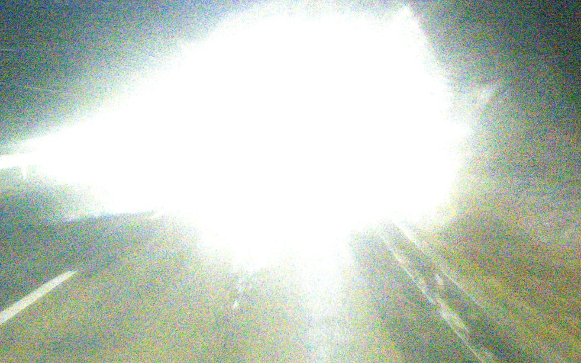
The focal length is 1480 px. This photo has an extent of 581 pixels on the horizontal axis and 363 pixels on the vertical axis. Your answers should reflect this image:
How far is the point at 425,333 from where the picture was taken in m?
11.2

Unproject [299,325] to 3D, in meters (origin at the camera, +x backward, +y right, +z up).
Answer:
(-11.53, 0.07, -1.11)

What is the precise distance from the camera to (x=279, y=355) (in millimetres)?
9965

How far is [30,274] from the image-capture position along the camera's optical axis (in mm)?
15247

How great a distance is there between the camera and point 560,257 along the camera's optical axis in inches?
595

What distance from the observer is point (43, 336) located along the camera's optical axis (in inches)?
432

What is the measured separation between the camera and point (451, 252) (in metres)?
16.6

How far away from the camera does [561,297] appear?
12.0m

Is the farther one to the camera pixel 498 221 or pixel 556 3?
pixel 556 3

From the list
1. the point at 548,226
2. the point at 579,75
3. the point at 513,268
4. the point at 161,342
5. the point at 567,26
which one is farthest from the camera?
the point at 567,26

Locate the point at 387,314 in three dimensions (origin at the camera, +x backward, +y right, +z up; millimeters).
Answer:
(-12156, 794, -1084)

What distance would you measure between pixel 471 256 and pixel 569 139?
17.5 metres

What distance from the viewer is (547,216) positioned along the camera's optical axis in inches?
780

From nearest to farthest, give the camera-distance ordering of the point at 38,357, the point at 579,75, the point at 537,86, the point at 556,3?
the point at 38,357 → the point at 579,75 → the point at 556,3 → the point at 537,86

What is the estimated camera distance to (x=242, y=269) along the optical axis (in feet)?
52.0

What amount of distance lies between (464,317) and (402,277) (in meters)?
3.01

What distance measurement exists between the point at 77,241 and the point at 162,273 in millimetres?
4065

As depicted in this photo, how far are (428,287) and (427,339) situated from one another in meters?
3.49

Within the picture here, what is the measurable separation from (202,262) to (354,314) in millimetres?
4458

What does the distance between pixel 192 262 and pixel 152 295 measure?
2.71 metres

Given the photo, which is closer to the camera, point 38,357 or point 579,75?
point 38,357

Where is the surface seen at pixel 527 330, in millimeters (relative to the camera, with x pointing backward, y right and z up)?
(-10633, 1694, -1059)

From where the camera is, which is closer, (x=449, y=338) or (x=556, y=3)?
(x=449, y=338)
